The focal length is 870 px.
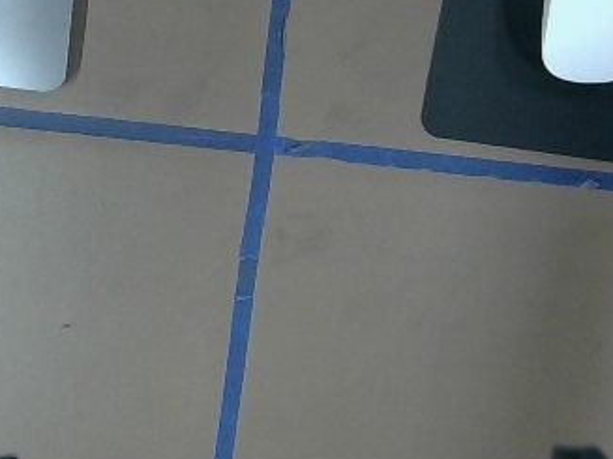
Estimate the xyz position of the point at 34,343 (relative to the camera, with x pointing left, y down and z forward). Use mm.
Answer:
(146, 62, 464)

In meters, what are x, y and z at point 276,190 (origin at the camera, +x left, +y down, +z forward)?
(0.016, -0.021, 0.462)

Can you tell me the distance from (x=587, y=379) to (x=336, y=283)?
0.507ft

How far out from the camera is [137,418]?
48.3 cm

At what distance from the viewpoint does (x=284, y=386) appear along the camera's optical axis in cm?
49.0

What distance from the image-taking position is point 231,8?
434mm

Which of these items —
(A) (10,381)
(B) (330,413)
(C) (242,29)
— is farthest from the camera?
(B) (330,413)

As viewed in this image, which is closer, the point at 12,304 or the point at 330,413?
the point at 12,304

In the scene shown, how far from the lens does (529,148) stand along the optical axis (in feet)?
1.563

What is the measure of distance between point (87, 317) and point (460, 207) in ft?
0.685

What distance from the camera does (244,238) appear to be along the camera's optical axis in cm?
46.6

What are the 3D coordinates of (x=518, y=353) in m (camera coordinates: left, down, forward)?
(-0.116, 0.068, 0.506)

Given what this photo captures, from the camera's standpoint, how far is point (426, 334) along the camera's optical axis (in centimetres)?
49.5

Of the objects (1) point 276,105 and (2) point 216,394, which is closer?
(1) point 276,105

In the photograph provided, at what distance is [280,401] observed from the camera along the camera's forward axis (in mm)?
492

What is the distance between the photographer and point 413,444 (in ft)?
1.674

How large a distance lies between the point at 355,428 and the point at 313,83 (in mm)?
195

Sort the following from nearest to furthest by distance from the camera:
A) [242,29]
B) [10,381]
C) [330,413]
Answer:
[242,29] → [10,381] → [330,413]

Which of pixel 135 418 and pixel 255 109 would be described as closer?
pixel 255 109

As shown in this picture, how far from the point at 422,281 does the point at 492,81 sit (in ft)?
0.372

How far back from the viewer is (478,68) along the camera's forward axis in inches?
18.15

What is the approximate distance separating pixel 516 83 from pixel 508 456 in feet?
0.695

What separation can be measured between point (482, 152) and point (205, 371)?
0.625 ft
